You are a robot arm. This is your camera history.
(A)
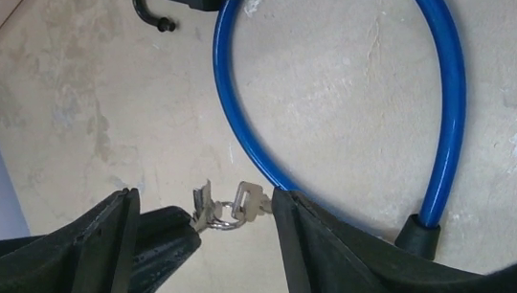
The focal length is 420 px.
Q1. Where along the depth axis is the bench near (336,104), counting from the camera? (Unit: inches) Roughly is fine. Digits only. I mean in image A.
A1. 12

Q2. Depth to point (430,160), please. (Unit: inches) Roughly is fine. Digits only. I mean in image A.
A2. 11

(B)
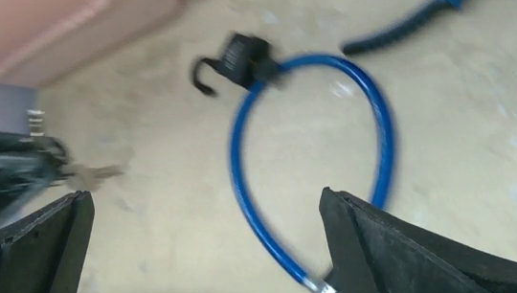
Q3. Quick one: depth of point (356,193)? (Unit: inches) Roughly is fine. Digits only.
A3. 15

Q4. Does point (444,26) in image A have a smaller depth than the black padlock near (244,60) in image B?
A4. yes

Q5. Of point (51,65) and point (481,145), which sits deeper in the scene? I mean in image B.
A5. point (51,65)

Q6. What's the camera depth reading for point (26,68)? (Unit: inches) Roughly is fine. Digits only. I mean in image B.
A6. 25

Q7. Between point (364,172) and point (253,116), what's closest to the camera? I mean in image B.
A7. point (364,172)

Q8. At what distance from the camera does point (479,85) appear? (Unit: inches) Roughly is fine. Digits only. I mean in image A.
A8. 10

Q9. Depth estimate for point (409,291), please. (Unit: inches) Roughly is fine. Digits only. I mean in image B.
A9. 4

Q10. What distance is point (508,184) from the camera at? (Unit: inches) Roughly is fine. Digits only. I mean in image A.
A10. 10

